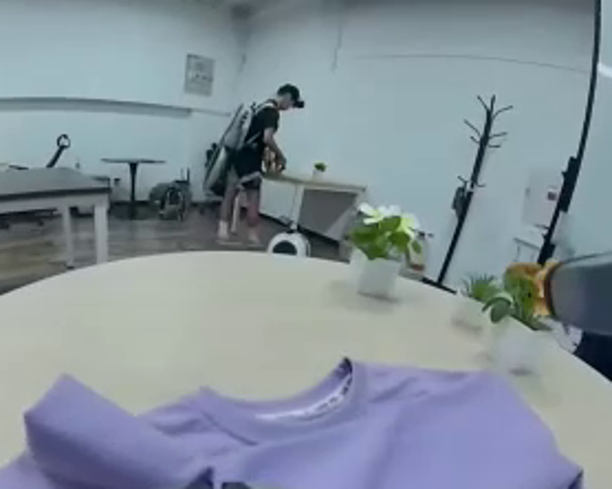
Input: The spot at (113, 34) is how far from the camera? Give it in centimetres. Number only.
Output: 350.0
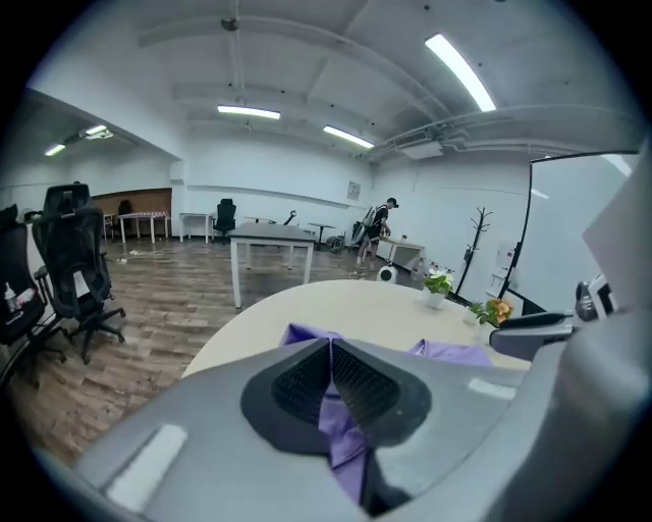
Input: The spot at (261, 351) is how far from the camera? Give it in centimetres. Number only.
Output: 25.4
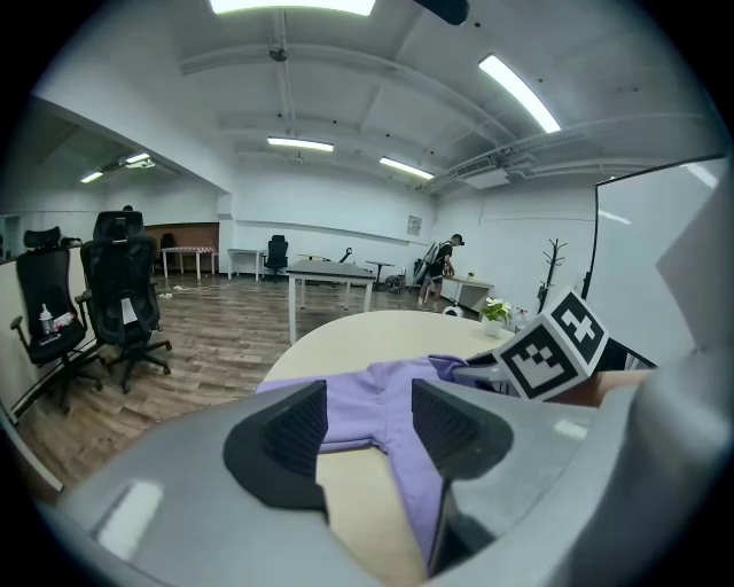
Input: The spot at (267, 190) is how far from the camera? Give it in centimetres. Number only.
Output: 357.7
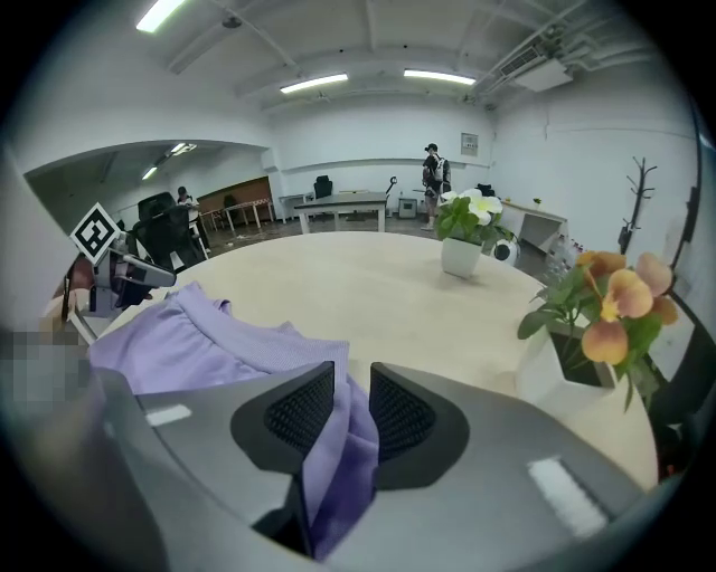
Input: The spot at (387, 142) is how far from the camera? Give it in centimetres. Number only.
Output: 332.4
